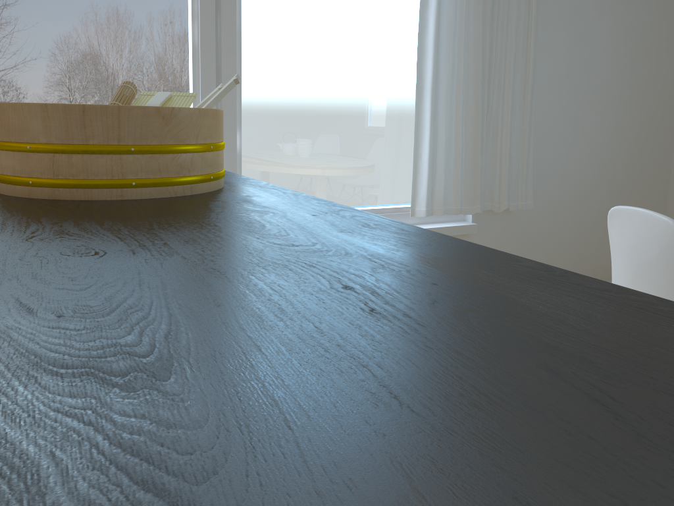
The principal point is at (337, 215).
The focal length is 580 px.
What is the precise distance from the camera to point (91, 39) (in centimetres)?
220

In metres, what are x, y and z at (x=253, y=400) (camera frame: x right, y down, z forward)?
(-0.04, 0.08, 0.26)

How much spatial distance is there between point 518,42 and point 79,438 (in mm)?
3114

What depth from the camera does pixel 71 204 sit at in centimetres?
80

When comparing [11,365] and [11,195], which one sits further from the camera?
[11,195]

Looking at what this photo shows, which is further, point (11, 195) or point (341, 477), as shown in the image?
point (11, 195)

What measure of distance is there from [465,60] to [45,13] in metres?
1.81

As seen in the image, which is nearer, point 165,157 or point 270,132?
point 165,157

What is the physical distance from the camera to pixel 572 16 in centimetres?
324

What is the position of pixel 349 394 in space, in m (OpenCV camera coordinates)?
(0.01, 0.08, 0.27)

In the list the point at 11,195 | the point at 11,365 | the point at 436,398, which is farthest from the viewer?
the point at 11,195

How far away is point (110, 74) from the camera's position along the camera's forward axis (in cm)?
225

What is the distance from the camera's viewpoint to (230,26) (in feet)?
7.89

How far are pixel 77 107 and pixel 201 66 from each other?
1.63m

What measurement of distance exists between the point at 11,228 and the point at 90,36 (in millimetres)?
1805

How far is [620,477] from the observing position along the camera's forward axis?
0.21m

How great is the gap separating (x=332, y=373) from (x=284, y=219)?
45 cm

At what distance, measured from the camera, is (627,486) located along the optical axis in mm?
207

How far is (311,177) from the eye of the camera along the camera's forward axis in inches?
107

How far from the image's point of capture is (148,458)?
0.22m

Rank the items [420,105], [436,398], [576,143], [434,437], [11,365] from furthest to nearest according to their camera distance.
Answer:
[576,143], [420,105], [11,365], [436,398], [434,437]

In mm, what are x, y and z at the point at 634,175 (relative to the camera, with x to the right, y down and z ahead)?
(1897, -259, 3711)

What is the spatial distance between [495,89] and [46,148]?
99.1 inches
